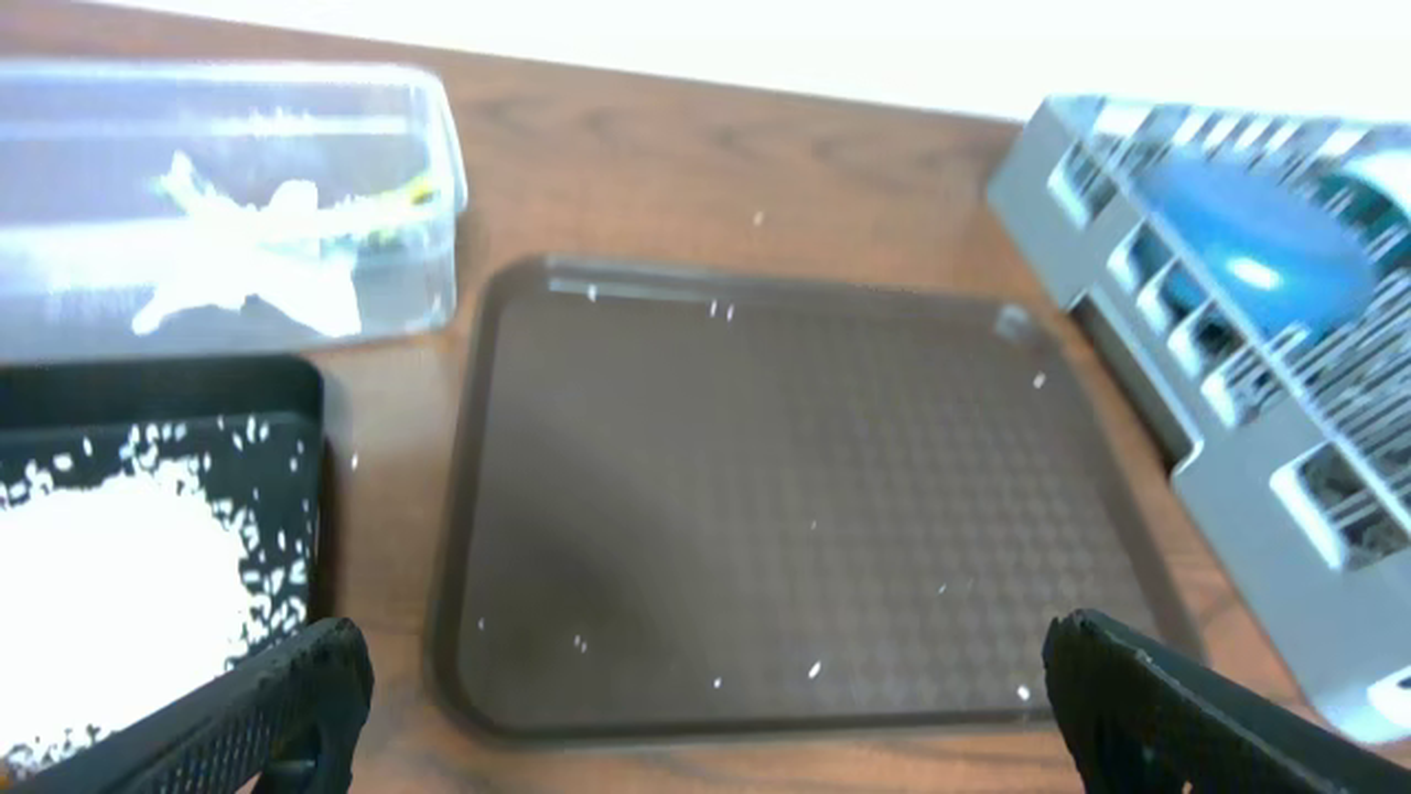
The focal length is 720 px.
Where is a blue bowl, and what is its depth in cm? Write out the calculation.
Location: (1290, 265)
Endpoints: (1197, 160), (1342, 323)
Apparent size = √((1342 − 1197)² + (323 − 160)²) = 218 px
Real size ≈ 15.7 cm
Distance from the camera = focal length × real size ÷ apparent size = 720 × 15.7 ÷ 218 = 51.9 cm
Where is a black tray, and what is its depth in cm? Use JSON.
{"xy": [785, 477], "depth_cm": 42.1}
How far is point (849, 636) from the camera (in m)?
0.369
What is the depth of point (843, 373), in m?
0.482
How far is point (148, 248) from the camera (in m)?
0.330
